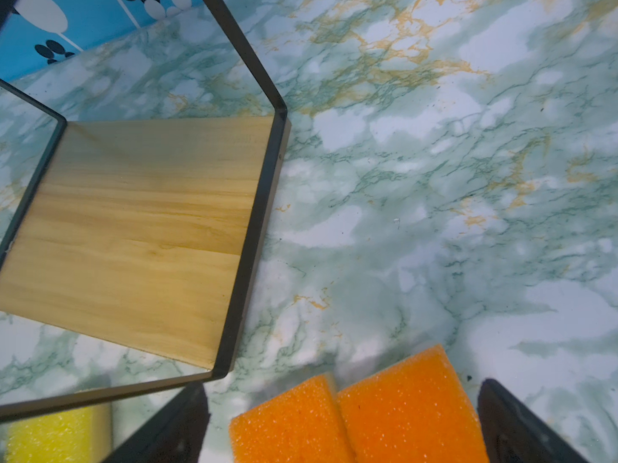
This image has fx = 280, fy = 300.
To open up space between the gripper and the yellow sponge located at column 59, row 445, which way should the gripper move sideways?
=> right
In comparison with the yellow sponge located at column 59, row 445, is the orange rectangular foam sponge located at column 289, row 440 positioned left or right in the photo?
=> right
